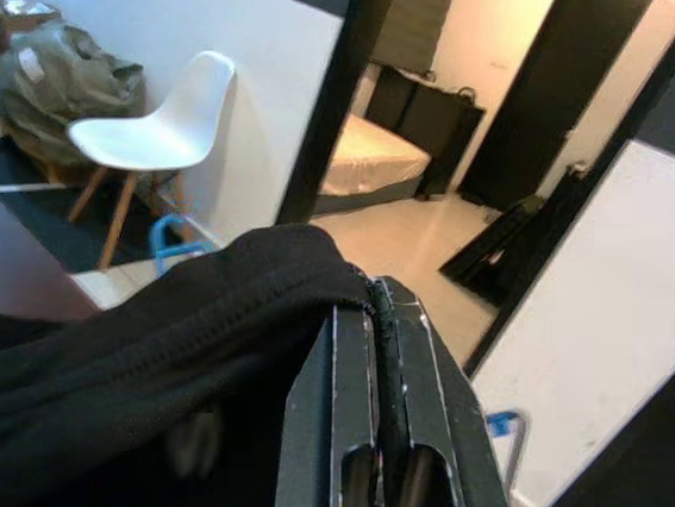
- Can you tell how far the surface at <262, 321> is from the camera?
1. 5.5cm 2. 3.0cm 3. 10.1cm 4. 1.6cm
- 3
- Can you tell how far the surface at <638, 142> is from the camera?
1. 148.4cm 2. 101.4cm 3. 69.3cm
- 2
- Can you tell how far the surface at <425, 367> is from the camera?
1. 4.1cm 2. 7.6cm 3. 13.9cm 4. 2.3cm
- 2
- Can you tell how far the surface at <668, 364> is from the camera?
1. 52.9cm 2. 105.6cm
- 2
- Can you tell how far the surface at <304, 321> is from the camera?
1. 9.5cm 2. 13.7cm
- 1
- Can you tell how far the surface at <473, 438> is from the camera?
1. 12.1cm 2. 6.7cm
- 2
